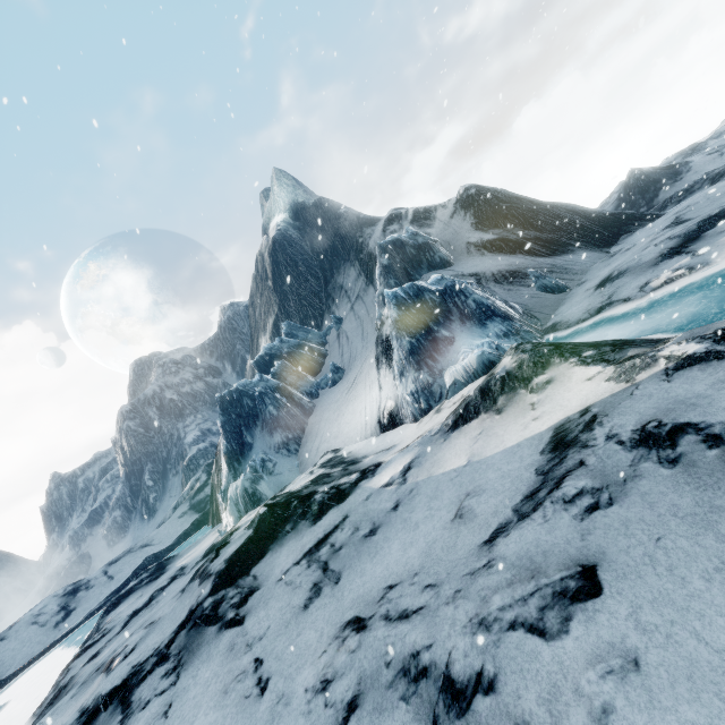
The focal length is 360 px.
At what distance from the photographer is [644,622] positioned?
295cm

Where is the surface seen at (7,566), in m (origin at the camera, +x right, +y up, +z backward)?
(-69.01, -39.73, -70.44)

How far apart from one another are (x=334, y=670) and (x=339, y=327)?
30.2 m

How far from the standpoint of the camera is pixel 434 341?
1730 cm

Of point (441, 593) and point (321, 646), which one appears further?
point (321, 646)

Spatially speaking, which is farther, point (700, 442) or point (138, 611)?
point (138, 611)

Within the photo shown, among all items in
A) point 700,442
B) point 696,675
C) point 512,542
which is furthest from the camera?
point 512,542

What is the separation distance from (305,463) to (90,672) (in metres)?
11.0

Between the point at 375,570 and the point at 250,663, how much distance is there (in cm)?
251

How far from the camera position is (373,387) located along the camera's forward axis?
20422 millimetres

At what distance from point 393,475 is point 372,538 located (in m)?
2.32

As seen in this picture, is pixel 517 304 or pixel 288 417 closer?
pixel 517 304

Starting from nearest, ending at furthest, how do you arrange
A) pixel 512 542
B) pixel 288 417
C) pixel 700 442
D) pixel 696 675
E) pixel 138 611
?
pixel 696 675 → pixel 700 442 → pixel 512 542 → pixel 138 611 → pixel 288 417

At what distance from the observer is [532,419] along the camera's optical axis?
755 centimetres

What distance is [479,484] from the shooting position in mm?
6887

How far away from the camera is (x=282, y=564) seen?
8836 millimetres

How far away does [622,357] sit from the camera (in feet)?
23.1

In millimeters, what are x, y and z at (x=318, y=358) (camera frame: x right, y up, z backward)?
(-3861, 351, -32094)

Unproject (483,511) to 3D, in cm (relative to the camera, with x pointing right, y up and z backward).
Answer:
(198, -244, -595)

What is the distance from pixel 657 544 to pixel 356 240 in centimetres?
3870

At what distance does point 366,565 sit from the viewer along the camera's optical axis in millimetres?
7008

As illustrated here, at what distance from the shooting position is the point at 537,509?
4902 mm

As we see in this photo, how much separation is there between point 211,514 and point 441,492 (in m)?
28.0
